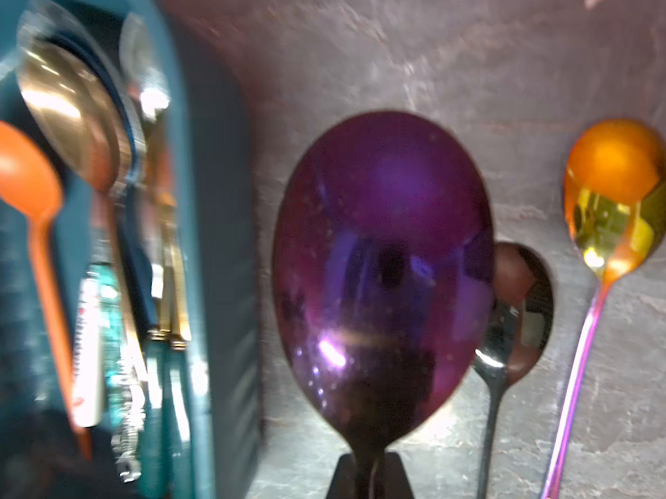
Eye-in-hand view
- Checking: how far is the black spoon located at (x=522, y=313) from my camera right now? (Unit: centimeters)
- I'd say 14.7 centimeters.
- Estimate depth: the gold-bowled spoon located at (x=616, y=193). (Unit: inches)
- About 5.1 inches from the camera.
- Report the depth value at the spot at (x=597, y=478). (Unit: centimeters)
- 15.8 centimeters or so.
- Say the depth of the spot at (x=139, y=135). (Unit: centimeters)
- Looks like 16.4 centimeters.
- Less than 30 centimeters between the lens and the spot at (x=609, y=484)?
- Yes.
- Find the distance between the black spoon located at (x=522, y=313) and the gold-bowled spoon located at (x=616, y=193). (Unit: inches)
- It comes to 2.1 inches.
